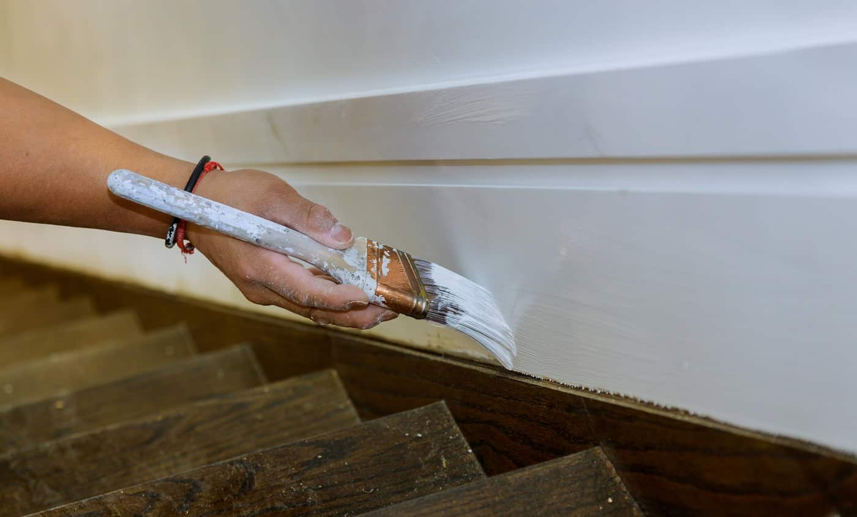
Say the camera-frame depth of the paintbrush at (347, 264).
75.3 cm

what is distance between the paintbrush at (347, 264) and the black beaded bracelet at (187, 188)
12.1 cm

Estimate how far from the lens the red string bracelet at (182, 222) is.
79.8 cm

